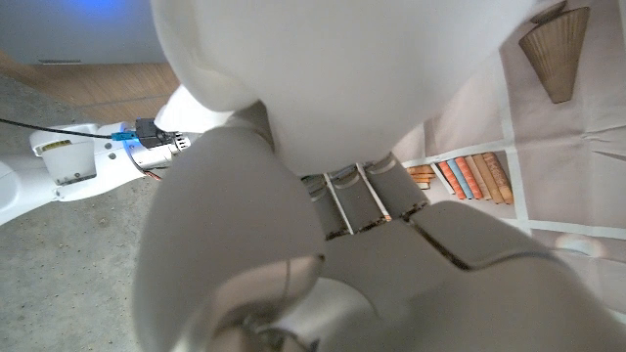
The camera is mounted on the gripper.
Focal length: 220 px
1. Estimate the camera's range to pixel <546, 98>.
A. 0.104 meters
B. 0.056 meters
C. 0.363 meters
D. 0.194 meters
C
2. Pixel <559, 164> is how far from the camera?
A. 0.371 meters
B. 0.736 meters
A
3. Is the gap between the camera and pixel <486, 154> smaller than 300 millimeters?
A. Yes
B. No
B
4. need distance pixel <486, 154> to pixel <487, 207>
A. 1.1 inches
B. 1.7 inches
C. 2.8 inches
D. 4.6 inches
D
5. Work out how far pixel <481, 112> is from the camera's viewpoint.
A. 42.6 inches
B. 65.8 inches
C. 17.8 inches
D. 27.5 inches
C
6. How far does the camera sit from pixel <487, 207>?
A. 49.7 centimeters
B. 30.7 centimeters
A
